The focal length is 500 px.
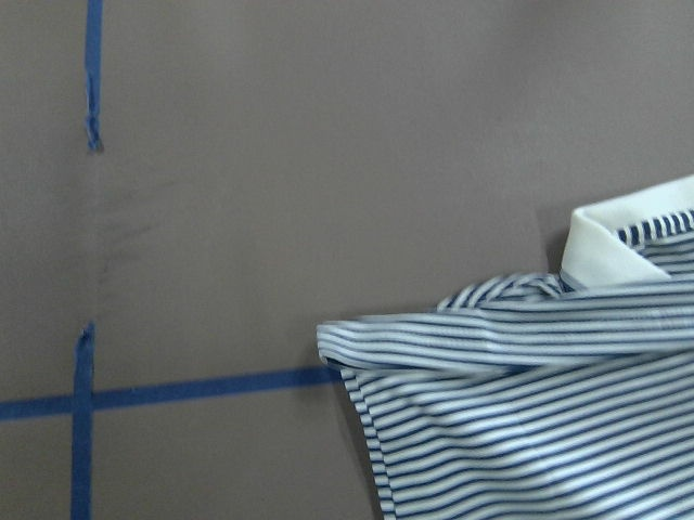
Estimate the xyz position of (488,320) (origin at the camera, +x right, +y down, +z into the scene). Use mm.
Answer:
(74, 30, 265)

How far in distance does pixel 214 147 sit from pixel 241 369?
0.431ft

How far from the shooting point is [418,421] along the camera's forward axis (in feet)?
0.831

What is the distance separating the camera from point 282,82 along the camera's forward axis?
0.312 meters

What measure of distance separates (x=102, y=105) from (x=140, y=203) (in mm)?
70

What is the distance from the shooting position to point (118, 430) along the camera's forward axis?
25.5cm

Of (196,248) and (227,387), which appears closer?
(227,387)

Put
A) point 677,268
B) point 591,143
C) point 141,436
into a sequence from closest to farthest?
point 141,436
point 677,268
point 591,143

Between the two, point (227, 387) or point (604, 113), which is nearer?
point (227, 387)

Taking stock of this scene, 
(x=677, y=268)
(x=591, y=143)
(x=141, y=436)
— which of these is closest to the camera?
(x=141, y=436)

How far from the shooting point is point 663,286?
0.876 ft

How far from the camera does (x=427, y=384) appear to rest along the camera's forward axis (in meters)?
0.257

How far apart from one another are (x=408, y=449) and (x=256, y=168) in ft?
0.578

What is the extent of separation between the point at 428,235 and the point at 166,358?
0.157m

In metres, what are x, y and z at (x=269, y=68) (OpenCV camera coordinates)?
(-0.049, -0.121, 0.315)

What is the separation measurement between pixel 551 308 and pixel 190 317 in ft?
0.630

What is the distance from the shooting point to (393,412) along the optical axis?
0.837 ft

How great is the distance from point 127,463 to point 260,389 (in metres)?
0.074

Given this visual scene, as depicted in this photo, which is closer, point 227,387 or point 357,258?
point 227,387

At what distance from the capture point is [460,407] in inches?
9.96

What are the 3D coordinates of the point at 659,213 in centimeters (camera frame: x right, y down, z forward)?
(17.5, -2.8, 28.2)

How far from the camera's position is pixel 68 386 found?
0.261 meters

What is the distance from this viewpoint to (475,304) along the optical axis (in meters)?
0.270
